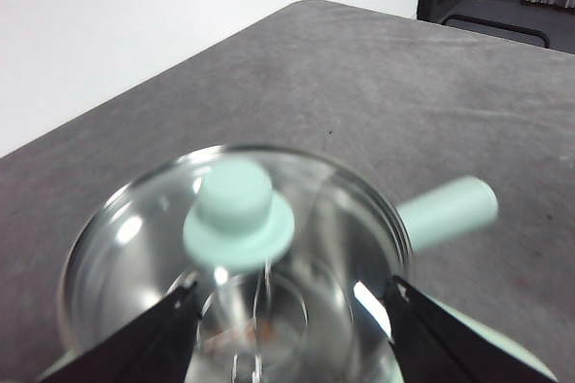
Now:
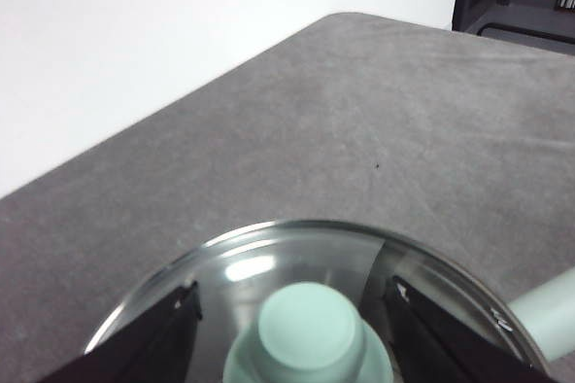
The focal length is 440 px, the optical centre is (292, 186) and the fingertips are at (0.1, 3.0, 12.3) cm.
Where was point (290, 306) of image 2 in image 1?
[225, 178]
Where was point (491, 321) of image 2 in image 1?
[376, 207]
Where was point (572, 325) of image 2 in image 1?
[441, 220]
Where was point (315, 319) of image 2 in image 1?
[240, 184]
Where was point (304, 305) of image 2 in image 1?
[234, 177]
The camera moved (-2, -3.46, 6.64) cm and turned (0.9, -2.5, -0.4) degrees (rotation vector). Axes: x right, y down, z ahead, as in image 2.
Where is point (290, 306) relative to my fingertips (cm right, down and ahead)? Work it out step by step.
Match in image 1: (225, 178)
Lens distortion: small
With the camera's turn undone = (225, 178) rotated by (-0.9, 2.5, 0.4) degrees = (245, 185)
Disparity in y = 185 - 306 = -121 px
Pixels from centre = 185 - 186 = -1 px
Depth = (focal length × move down - pixels from centre × move ahead) / disparity = (440 × (-3.46) - (-1) × 6.64) / (-121) = (-1522.4 - (-6.64)) / (-121) = -1515.76 / (-121) = 12.5 cm
Right of the camera = (x - centre x) × depth / focal length = (290 - 292) × 12.5 / 440 = -0.1 cm
Down from the camera = (y - centre y) × depth / focal length = (306 - 186) × 12.5 / 440 = 3.4 cm
From the fingertips = (right, down, depth) - fingertips = (-0.1, 3.4, 12.5) - (0.1, 3.0, 12.3) = (-0.2, 0.4, 0.2) cm
If I closed now, would that point be between the fingertips? yes
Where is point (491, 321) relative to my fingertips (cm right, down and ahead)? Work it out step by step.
Match in image 1: (376, 207)
Lens distortion: small
With the camera's turn undone = (376, 207) rotated by (-0.9, 2.5, 0.4) degrees = (396, 215)
Disparity in y = 215 - 321 = -106 px
Pixels from centre = 215 - 186 = 29 px
Depth = (focal length × move down - pixels from centre × move ahead) / disparity = (440 × (-3.46) - 29 × 6.64) / (-106) = (-1522.4 - 192.56) / (-106) = -1714.96 / (-106) = 16.2 cm
Right of the camera = (x - centre x) × depth / focal length = (491 - 292) × 16.2 / 440 = 7.3 cm
Down from the camera = (y - centre y) × depth / focal length = (321 - 186) × 16.2 / 440 = 5.0 cm
From the fingertips = (right, down, depth) - fingertips = (7.3, 5.0, 16.2) - (0.1, 3.0, 12.3) = (7.2, 2.0, 3.9) cm
If I closed now, would that point be between the fingertips? no
